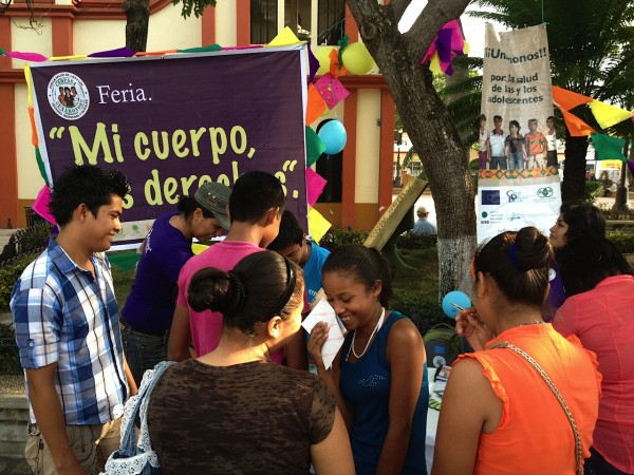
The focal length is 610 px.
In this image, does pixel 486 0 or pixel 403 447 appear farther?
pixel 486 0

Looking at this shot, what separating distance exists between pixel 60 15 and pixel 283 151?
1195cm

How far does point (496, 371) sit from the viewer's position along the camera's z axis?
1.54m

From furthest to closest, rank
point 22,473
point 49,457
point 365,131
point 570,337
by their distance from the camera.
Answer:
point 365,131, point 22,473, point 49,457, point 570,337

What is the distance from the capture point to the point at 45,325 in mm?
2135

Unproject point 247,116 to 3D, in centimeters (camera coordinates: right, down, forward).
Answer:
(-51, -90, 449)

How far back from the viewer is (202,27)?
14.1m

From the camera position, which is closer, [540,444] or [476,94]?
[540,444]

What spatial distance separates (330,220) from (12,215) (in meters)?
7.77

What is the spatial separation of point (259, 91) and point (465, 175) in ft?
5.53

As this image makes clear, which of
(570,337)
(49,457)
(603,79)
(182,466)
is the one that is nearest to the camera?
(182,466)

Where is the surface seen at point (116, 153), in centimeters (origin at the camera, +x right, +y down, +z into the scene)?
(-145, -61, 440)

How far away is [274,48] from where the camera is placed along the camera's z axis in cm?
436

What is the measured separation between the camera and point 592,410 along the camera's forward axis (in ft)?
5.48

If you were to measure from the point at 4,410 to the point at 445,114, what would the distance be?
376 cm

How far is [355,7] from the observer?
455 centimetres

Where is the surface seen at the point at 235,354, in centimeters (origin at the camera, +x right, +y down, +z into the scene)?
(-21, 30, 156)

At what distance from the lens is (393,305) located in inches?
203

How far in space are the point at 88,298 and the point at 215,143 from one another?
7.67ft

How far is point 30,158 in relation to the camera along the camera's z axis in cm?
1480

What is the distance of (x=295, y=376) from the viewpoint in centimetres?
151

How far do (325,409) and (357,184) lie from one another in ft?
43.9

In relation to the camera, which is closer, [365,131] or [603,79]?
[603,79]
